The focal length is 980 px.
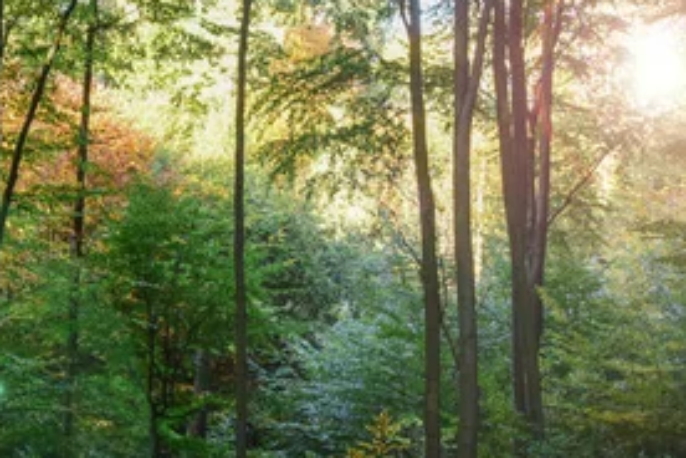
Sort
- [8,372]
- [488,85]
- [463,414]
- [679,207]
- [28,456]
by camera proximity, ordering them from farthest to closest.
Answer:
1. [679,207]
2. [488,85]
3. [28,456]
4. [8,372]
5. [463,414]

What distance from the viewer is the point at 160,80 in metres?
17.0

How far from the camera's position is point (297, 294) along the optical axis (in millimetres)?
24933

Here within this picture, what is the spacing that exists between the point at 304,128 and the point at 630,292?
9.91m

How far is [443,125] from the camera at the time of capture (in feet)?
56.7

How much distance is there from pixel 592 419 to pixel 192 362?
695cm

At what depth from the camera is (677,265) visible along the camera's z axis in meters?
16.9

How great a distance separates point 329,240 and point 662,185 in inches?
317

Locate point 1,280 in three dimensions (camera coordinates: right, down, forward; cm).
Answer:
(-657, 97, 1820)

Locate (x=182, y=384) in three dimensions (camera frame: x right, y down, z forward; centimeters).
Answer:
(-275, 266, 1646)

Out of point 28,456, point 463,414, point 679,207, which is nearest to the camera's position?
point 463,414

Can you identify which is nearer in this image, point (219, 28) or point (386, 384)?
point (219, 28)

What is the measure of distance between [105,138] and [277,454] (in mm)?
8078

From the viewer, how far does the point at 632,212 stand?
131ft

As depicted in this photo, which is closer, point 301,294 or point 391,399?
point 391,399

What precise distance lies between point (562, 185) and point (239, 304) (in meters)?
10.4

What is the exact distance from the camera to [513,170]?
15.4 metres

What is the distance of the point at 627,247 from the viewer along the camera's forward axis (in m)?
31.8

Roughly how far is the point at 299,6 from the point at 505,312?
940 centimetres

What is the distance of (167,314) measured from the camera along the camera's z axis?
51.5 ft

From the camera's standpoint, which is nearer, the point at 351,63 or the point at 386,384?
the point at 351,63

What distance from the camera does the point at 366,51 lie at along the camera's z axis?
14.7 meters

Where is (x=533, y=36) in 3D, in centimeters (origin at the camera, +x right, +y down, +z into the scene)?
(354, -362, 1913)
